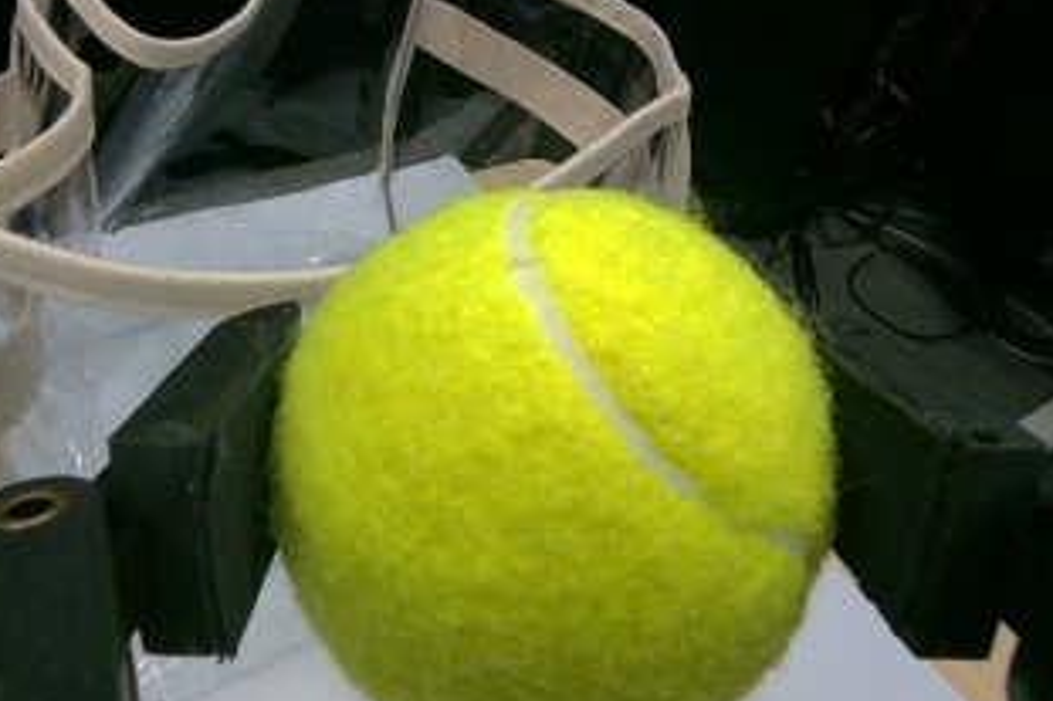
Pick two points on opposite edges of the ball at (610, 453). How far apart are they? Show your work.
Physical span ≈ 5.9 cm
Edge pixels: (275, 453), (834, 453)
Span in the image = 834 - 275 = 559 px
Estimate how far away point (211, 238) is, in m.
0.459
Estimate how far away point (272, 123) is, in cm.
38.9
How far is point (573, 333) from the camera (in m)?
0.066
